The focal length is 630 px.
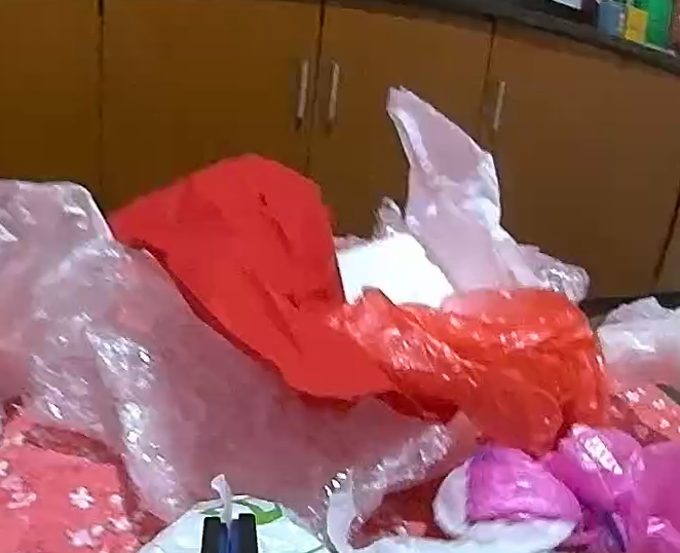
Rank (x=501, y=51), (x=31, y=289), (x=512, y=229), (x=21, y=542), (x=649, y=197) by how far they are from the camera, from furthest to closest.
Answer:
(x=649, y=197) → (x=512, y=229) → (x=501, y=51) → (x=31, y=289) → (x=21, y=542)

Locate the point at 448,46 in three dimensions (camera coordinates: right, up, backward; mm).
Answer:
(226, 461, -1202)

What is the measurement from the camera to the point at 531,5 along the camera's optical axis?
1.886 meters

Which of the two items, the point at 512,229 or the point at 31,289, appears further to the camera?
the point at 512,229

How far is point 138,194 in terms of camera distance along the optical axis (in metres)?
1.066

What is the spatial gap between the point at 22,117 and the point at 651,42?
1.890m

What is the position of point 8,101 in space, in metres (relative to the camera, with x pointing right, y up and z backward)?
(-0.518, 0.304, -0.901)

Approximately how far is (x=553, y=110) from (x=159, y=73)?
86.9cm

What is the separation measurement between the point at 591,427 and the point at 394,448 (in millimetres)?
82

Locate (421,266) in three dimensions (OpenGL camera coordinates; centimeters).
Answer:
(3.8, 0.5, -29.1)

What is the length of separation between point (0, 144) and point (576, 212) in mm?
1304

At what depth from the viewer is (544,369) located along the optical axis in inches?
8.82

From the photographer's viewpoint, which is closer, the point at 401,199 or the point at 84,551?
the point at 84,551

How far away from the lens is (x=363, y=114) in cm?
118.9

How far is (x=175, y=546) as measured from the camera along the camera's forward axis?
4.46 inches

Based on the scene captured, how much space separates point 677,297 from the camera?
1981mm

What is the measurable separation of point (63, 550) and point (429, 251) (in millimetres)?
205

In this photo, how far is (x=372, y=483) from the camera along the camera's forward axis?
205 millimetres

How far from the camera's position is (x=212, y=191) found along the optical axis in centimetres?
26.2

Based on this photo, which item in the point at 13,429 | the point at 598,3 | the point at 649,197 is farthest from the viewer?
the point at 598,3

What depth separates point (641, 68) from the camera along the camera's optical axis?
1430mm

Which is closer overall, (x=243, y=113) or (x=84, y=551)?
(x=84, y=551)

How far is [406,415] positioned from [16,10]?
0.953 m
